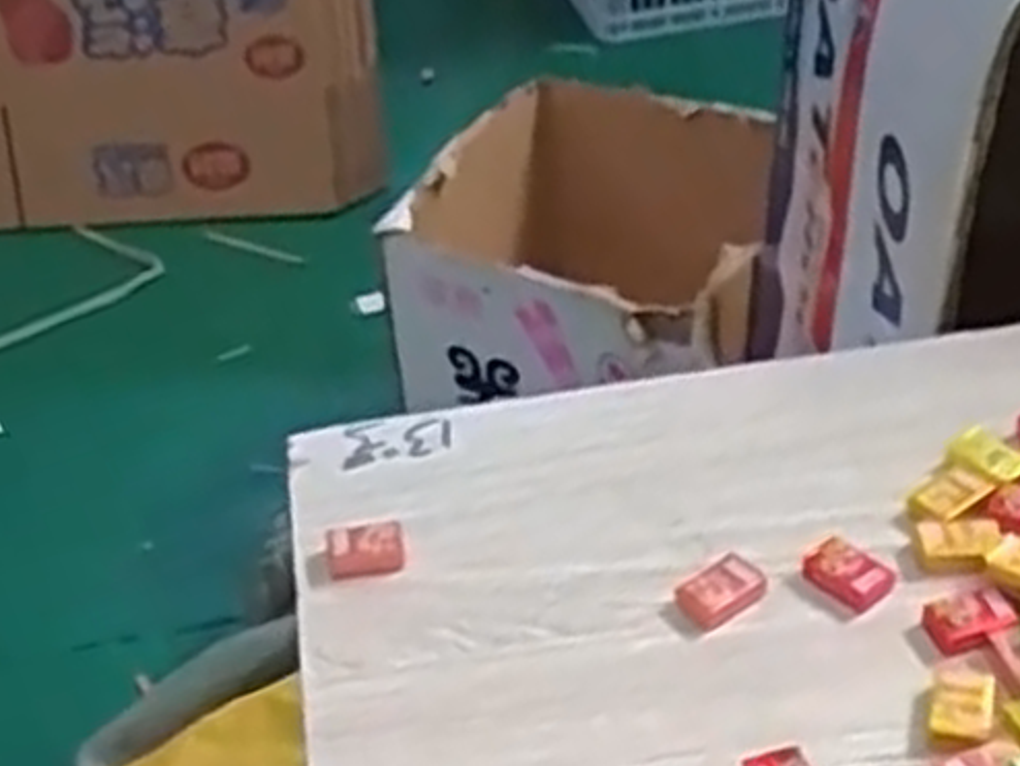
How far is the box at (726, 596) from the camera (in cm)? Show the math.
Edges: (684, 617), (757, 568)
True size: about 2.9 cm
Apparent size = sqrt((757 - 684)^2 + (617 - 568)^2) = 88 px
Focal length: about 1590 px
Distance from the camera = focal length * true size / apparent size = 1590 * 2.9 / 88 = 52.4 cm
